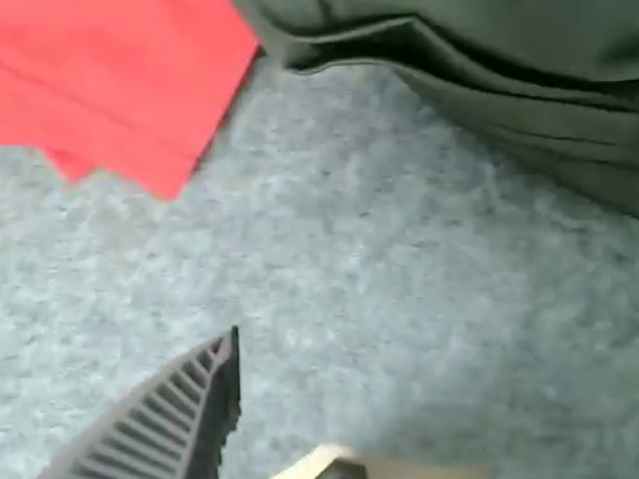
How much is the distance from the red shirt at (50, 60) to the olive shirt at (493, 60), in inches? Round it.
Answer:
5 in
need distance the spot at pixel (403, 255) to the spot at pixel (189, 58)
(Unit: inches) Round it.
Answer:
4 in
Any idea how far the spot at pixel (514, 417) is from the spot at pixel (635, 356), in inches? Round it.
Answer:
2 in
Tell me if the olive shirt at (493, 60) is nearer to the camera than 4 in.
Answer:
no
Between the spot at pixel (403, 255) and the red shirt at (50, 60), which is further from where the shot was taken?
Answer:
the spot at pixel (403, 255)
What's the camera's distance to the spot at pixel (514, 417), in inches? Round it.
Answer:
9 in
